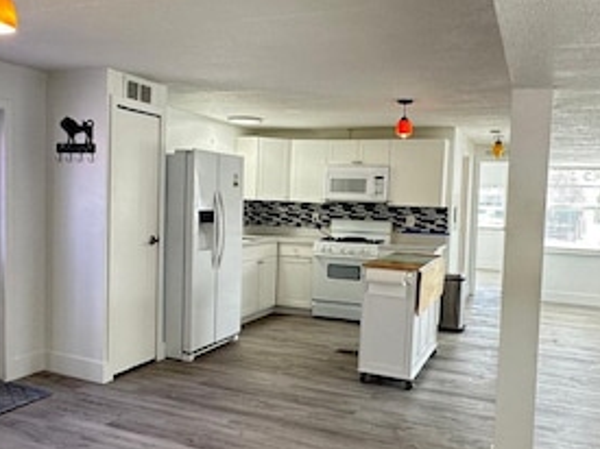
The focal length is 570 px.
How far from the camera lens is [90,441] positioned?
334 cm

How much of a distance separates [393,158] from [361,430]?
12.9 ft

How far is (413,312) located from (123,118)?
2701mm

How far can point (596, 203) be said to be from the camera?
337 inches

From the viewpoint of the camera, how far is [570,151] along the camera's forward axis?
6.41m

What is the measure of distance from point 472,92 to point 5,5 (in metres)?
3.64

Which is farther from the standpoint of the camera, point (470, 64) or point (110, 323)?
point (110, 323)

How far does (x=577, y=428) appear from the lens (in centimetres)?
387

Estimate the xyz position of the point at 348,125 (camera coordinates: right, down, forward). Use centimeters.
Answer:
(59, -121, 705)

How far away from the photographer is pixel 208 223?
200 inches

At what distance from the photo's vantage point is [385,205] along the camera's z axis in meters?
7.13

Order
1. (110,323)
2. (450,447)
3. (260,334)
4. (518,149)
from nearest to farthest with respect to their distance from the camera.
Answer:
1. (518,149)
2. (450,447)
3. (110,323)
4. (260,334)

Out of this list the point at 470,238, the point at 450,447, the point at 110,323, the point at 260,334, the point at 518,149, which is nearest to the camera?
the point at 518,149

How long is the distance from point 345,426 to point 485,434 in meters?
0.90

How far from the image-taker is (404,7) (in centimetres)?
266

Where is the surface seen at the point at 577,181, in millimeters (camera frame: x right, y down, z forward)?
(4164, -626, 8634)

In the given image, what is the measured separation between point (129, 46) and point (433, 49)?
1835 mm

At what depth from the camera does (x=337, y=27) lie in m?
2.99

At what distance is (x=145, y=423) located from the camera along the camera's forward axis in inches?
142

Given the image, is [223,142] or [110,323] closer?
[110,323]

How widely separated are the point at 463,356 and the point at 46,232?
3884mm

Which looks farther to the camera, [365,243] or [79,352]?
[365,243]

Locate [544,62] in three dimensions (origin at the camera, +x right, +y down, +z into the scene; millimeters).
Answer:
(993, -656, 2344)
